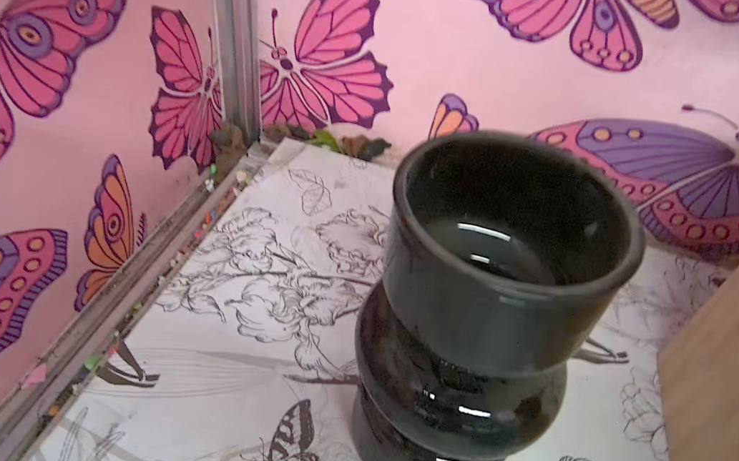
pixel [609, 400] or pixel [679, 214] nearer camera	pixel [609, 400]
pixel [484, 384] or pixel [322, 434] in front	pixel [484, 384]
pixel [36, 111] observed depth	29.4 cm
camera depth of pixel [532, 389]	21.6 cm
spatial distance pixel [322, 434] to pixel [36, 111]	27.1 cm
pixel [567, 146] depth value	46.9 cm
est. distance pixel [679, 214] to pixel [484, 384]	35.5 cm
